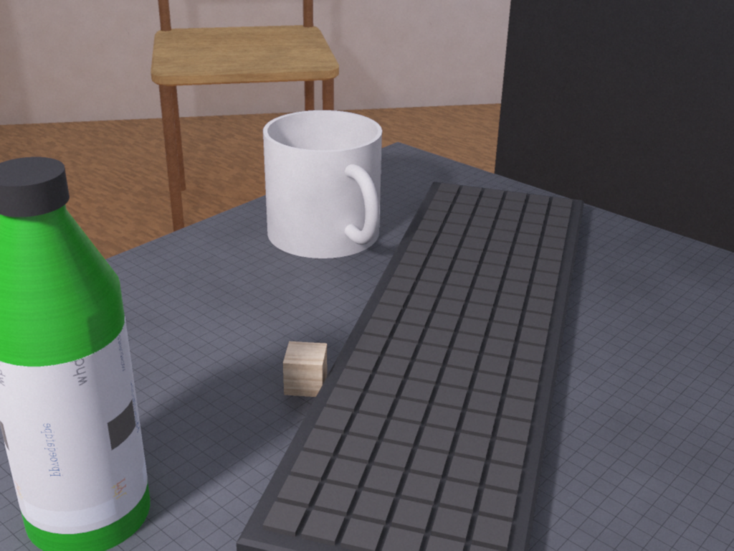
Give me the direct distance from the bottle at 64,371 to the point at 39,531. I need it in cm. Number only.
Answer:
10
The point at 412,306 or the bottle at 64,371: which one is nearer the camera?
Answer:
bottle at 64,371
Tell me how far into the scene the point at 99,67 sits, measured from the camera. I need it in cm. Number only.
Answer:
297
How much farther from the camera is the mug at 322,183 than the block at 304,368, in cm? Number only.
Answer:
13
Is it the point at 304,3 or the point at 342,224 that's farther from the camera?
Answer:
point at 304,3
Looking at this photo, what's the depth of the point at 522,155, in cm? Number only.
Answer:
104
